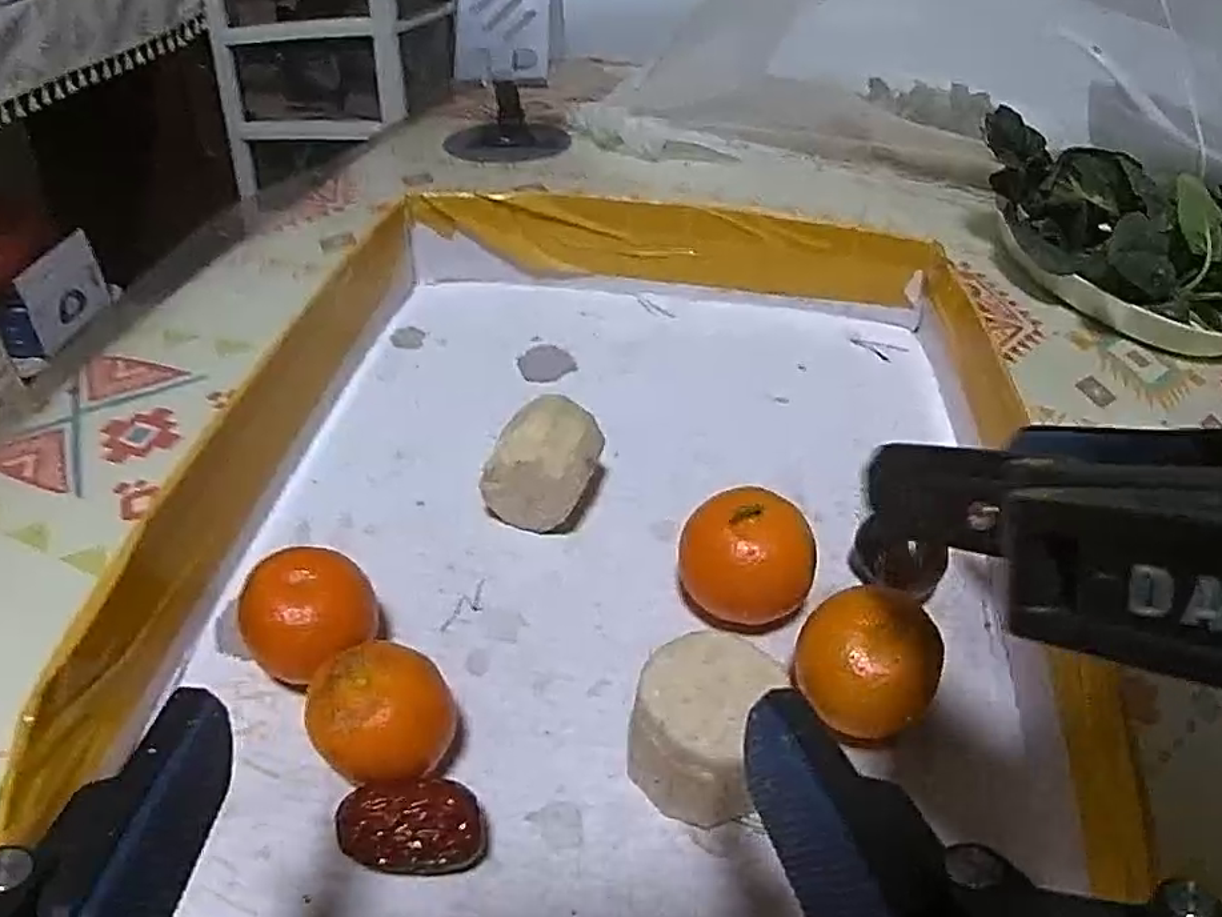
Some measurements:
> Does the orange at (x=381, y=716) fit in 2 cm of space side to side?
nope
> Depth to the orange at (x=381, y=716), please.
about 16.5 cm
